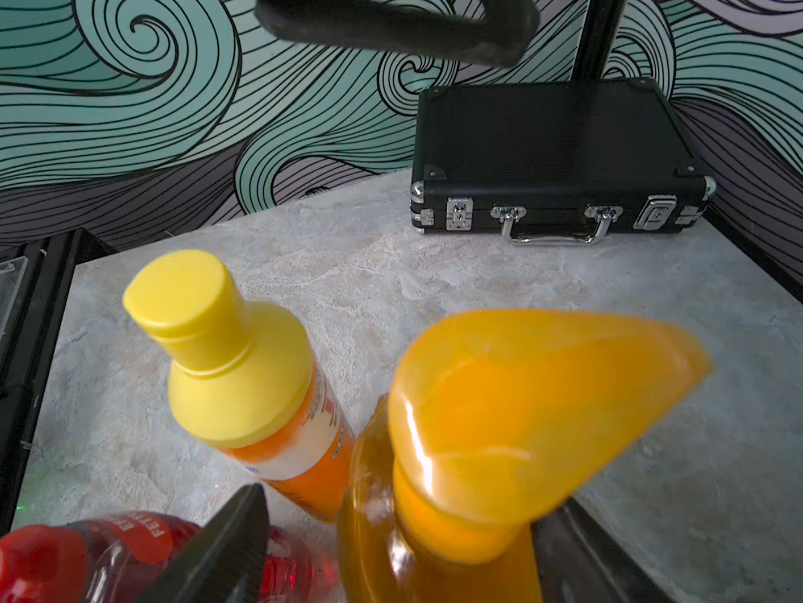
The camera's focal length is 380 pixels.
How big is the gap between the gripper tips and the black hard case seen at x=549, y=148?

I estimate 42.1 cm.

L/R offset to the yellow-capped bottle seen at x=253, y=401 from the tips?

4.7 cm to the left.

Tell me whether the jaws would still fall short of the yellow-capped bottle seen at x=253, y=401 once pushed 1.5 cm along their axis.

Yep.

